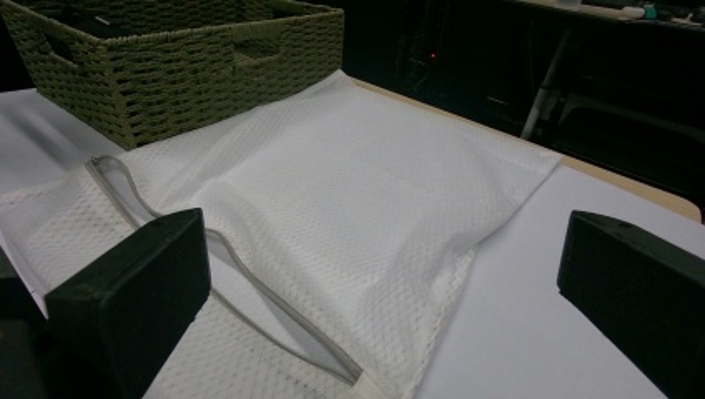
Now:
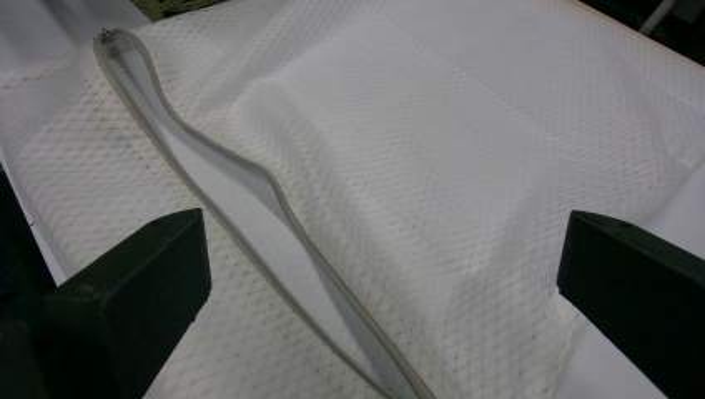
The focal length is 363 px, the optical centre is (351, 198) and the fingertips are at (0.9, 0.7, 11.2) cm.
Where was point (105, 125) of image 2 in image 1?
[95, 216]
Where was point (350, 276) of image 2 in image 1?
[285, 294]
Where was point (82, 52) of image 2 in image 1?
[75, 173]
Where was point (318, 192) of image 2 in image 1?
[259, 245]
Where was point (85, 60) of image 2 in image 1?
[80, 176]
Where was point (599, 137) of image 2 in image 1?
[457, 189]
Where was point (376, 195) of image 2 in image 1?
[302, 243]
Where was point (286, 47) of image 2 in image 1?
[231, 157]
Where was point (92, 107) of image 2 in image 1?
[86, 204]
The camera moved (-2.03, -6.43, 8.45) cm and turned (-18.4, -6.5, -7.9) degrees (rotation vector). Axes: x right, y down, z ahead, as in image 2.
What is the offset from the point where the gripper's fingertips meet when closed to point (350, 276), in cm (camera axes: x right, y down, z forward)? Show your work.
In image 1: (285, 294)
Lens distortion: small
Corrected for the turn = (285, 294) rotated by (18.4, 6.5, 7.9) degrees = (324, 168)
Shift in y = 168 - 276 = -108 px
Pixels from centre = 168 - 198 = -30 px
Depth = (focal length × move down - pixels from centre × move ahead) / shift = (363 × (-6.43) - (-30) × 8.45) / (-108) = (-2334.09 - (-253.5)) / (-108) = -2080.59 / (-108) = 19.3 cm
Right of the camera = (x - centre x) × depth / focal length = (350 - 351) × 19.3 / 363 = -0.1 cm
Down from the camera = (y - centre y) × depth / focal length = (276 - 198) × 19.3 / 363 = 4.1 cm
From the fingertips = (right, down, depth) - fingertips = (-0.1, 4.1, 19.3) - (0.9, 0.7, 11.2) = (-1.0, 3.4, 8.1) cm
Between the fingers? no
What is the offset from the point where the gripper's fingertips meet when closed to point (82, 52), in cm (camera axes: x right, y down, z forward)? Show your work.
In image 1: (75, 173)
Lens distortion: small
Corrected for the turn = (75, 173) rotated by (18.4, 6.5, 7.9) degrees = (128, 19)
Shift in x = 128 - 82 = 46 px
Pixels from centre = 128 - 351 = -223 px
Depth = (focal length × move right - pixels from centre × move ahead) / shift = (363 × (-2.03) - (-223) × 8.45) / 46 = (-736.89 - (-1884.35)) / 46 = 1147.46 / 46 = 24.9 cm
Right of the camera ≈ -18.7 cm
Down from the camera ≈ -10.1 cm
From the fingertips = (right, down, depth) - fingertips = (-18.7, -10.1, 24.9) - (0.9, 0.7, 11.2) = (-19.6, -10.8, 13.7) cm
Between the fingers? no
